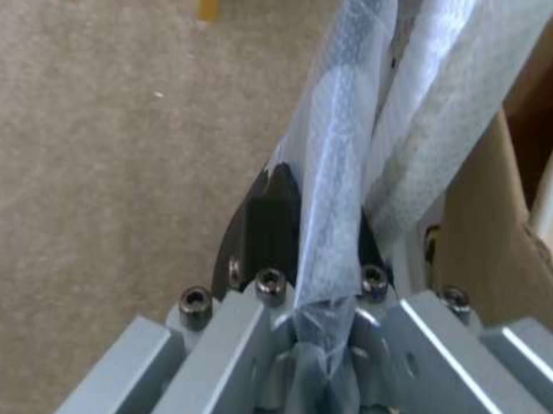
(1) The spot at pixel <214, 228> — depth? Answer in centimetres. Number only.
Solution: 40.0
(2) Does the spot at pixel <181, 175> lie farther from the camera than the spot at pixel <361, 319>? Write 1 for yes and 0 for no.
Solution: 1
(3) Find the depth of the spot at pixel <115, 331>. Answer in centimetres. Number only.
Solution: 34.4
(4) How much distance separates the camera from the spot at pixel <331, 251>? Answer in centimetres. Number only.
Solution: 10.0
